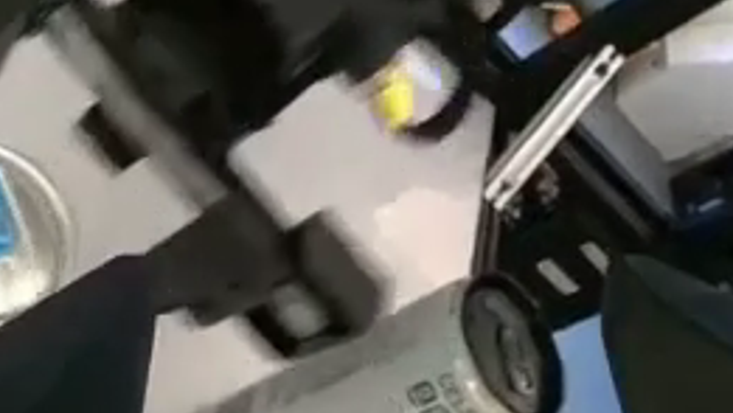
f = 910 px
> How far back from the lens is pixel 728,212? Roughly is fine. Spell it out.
Eighty-three centimetres.
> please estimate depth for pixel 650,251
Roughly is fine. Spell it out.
Eighty-four centimetres.
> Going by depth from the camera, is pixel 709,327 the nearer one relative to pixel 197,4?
Yes.
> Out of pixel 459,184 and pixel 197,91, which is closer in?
Pixel 197,91.
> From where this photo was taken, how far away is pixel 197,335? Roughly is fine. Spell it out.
Forty-three centimetres.
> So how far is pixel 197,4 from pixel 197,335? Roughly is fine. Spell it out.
Twenty-two centimetres.
